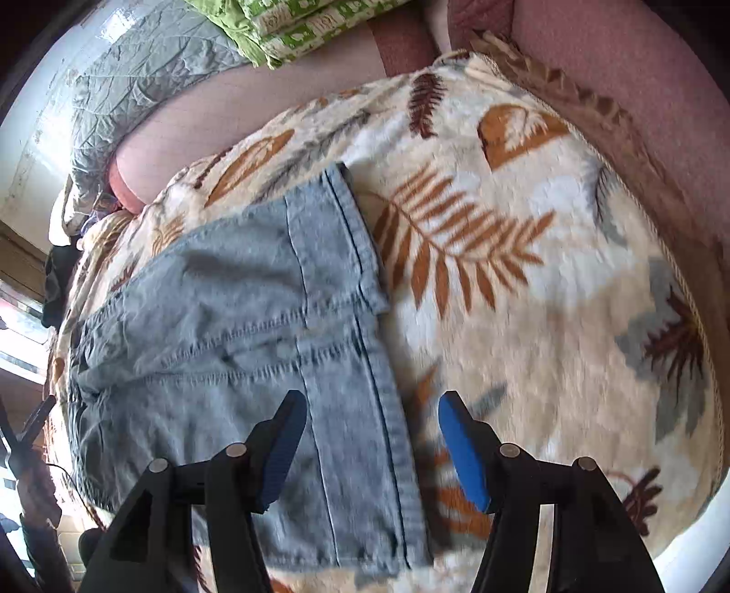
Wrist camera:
Query: How much extra distance from the camera does the point at (503, 215) have compared with the point at (489, 477) in centimeters? A rough figure will do.
Result: 14 centimeters
Query: How much extra distance from the camera does the point at (504, 159) have compared with the point at (495, 380) in centimeters? A rough figure will do.
Result: 6 centimeters
Query: How much extra distance from the camera does the point at (318, 530) have compared with the point at (459, 544) in centimeters? A rough figure will do.
Result: 2 centimeters
Query: Check whether the distance from the camera to the point at (188, 344) is below 11 centimeters.
Result: no
